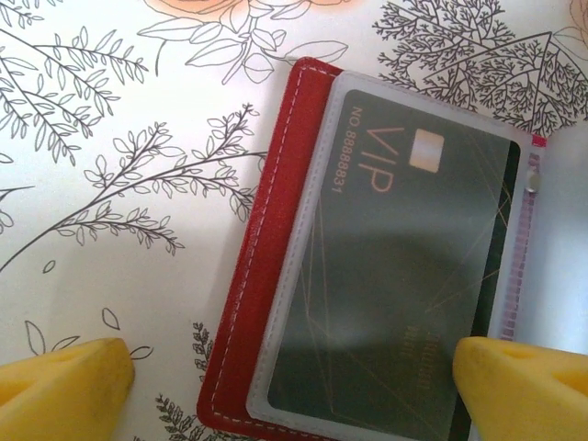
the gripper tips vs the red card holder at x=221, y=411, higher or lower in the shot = higher
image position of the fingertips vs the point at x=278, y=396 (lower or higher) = higher
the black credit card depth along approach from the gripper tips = 0.009 m
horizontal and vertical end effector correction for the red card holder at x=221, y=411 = 0.021 m left / 0.010 m down
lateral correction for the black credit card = right
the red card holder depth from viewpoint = 0.090 m
